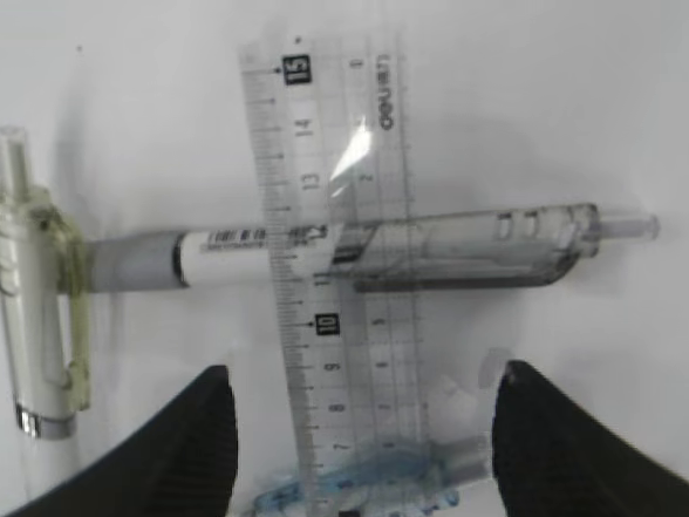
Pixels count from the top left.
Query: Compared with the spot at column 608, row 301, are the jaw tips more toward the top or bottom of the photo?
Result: bottom
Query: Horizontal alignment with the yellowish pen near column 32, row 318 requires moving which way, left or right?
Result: left
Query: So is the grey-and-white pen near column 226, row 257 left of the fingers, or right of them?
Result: left
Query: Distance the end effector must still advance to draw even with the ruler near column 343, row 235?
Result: 0.3 inches
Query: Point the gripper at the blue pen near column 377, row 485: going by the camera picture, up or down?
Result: down
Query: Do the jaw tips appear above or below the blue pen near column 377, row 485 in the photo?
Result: above
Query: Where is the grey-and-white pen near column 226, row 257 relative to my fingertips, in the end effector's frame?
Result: 1.1 inches left / 0.9 inches up / 0.5 inches forward
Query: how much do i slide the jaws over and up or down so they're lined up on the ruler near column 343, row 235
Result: 0.1 inches left / 1.2 inches up
